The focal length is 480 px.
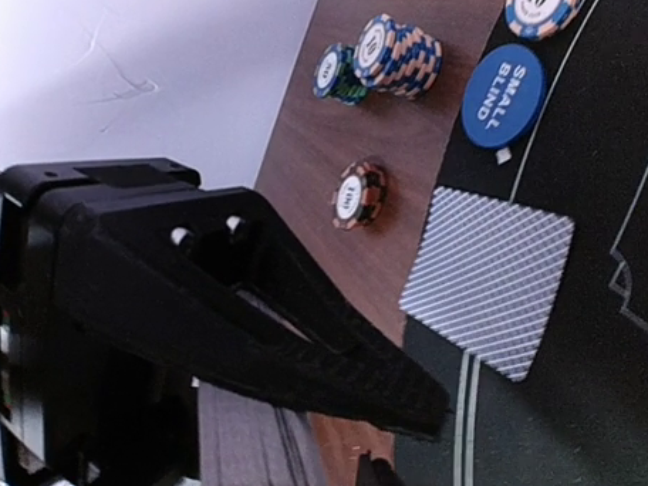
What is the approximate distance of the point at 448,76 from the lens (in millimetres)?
241

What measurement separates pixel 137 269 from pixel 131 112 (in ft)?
1.569

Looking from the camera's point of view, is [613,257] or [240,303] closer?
[240,303]

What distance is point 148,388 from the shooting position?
0.427 feet

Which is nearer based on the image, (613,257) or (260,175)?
(613,257)

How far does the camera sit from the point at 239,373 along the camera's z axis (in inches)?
3.30

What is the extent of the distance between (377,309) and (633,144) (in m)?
0.161

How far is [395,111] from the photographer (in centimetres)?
28.3

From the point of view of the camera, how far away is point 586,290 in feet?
0.484

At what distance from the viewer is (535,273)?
0.169 meters

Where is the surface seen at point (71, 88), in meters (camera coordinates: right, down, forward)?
(-0.279, -0.170, 0.465)

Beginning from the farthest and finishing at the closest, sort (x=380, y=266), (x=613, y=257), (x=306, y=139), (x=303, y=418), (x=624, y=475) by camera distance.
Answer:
(x=306, y=139), (x=380, y=266), (x=613, y=257), (x=624, y=475), (x=303, y=418)

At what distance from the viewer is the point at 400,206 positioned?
0.261 metres

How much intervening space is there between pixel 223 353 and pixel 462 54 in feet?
0.688

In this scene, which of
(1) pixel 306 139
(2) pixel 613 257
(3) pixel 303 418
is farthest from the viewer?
(1) pixel 306 139

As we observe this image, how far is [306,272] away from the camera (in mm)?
116

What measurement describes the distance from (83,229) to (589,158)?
6.28 inches

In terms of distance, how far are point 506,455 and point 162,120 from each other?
0.483 metres

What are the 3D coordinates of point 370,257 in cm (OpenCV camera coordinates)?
(2.7, 0.9, 27.9)

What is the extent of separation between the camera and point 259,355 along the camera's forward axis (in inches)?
3.30

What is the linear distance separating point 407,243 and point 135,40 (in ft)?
1.278

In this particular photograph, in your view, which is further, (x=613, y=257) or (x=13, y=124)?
(x=13, y=124)

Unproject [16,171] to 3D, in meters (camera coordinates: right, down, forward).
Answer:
(-0.066, -0.015, 0.089)
